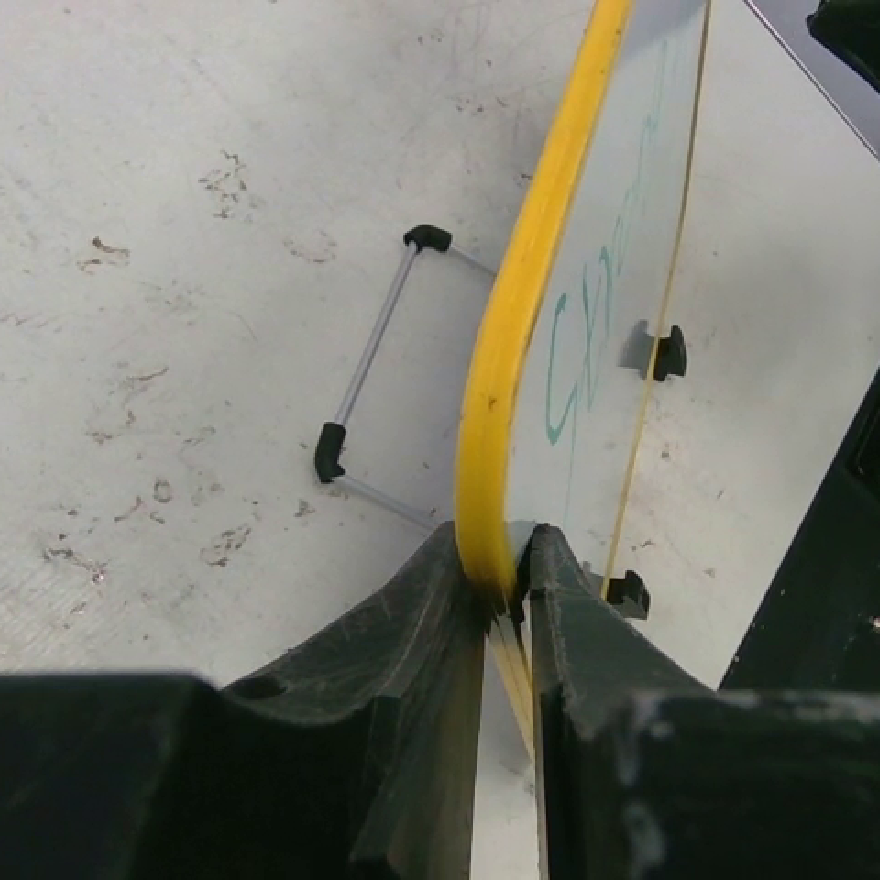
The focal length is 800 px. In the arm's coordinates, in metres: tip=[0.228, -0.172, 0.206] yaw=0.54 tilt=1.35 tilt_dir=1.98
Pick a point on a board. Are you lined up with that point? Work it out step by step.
Board: pixel (541, 338)
Spot straight below the gripper: (261, 675)
Error right in the picture ~ -0.012 m (as if seen from straight overhead; perspective puts the point's pixel right of the landing spot)
Error up in the picture ~ 0.020 m
Picture right, in the arm's axes = (cos(yaw), sin(yaw)) = (cos(0.54), sin(0.54)) = (0.858, 0.514)
Picture up, in the arm's axes = (-sin(yaw), cos(yaw)) = (-0.514, 0.858)
Move = error right * picture right + error up * picture up = -0.012 * (0.858, 0.514) + 0.020 * (-0.514, 0.858) = (-0.021, 0.011) m
Goal = tip + move = (0.228, -0.172) + (-0.021, 0.011) = (0.207, -0.161) m
Distance to move = sqrt((-0.021)**2 + 0.011**2) = 0.024 m
Lined up (within 0.02 m)? 0.024 >= 0.02, so no
